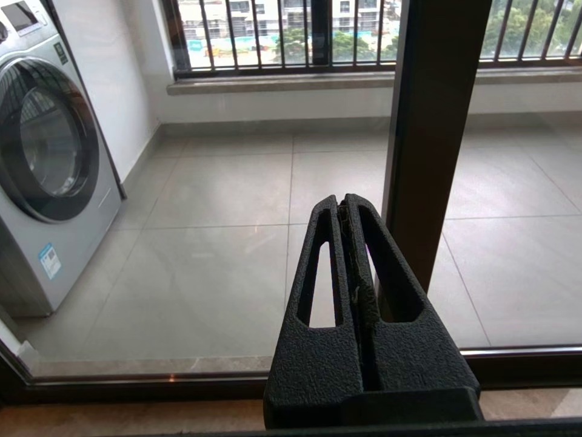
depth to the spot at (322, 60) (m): 2.07
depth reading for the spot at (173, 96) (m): 2.07
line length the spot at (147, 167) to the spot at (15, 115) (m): 0.85
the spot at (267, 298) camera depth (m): 1.29
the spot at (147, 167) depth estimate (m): 1.92
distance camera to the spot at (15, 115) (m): 1.07
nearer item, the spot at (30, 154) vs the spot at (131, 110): spot at (30, 154)
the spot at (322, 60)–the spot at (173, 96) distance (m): 0.81
